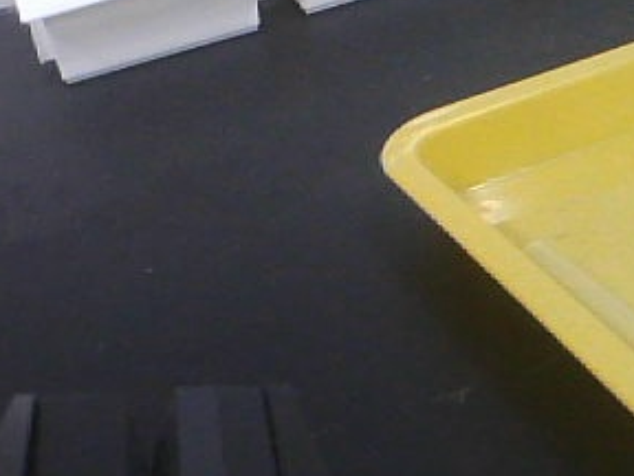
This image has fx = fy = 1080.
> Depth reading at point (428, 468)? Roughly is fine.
around 33 centimetres
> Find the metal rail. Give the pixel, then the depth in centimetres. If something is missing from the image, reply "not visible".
not visible
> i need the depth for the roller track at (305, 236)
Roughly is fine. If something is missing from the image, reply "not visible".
not visible
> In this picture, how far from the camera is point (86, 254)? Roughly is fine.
around 48 centimetres
